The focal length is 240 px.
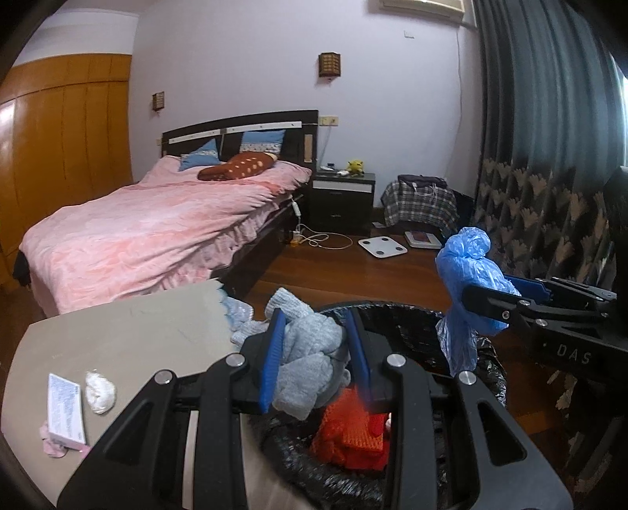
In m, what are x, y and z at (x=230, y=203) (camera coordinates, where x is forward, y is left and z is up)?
(1.061, 0.397, 0.252)

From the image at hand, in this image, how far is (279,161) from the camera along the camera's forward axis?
80.08 inches

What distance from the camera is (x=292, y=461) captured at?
154 mm

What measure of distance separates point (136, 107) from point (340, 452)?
4.039 m

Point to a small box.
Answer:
(65, 408)

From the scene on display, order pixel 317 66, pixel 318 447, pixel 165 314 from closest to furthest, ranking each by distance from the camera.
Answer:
pixel 318 447, pixel 165 314, pixel 317 66

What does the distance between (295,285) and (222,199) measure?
612 millimetres

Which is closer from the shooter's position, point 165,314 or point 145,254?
point 165,314

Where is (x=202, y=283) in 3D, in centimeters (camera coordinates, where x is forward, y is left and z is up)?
(46.3, 23.6, -5.4)

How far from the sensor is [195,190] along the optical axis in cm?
124.4

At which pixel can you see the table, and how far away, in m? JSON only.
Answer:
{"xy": [118, 326], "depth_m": 0.322}

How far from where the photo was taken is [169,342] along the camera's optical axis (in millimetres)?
315

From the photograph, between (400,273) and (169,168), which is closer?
(400,273)

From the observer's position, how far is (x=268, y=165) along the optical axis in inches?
70.37

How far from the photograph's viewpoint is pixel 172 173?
75.63 inches

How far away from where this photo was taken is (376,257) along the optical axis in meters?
1.625

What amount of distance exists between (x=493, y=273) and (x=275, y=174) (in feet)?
5.450

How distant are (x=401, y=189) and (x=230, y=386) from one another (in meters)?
1.955

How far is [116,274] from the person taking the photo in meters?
0.520
